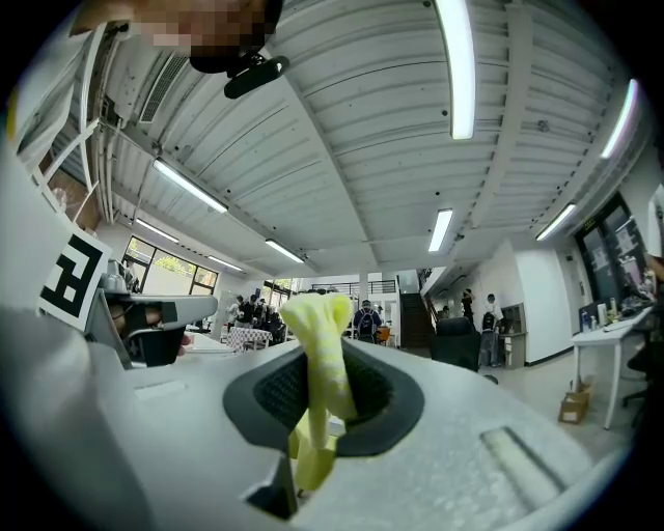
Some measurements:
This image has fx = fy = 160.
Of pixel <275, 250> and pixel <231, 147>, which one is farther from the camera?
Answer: Pixel <275, 250>
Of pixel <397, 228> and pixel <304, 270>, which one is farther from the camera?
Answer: Pixel <304, 270>
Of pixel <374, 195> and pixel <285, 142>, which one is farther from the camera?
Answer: Pixel <374, 195>
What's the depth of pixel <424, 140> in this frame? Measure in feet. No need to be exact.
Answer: About 4 feet
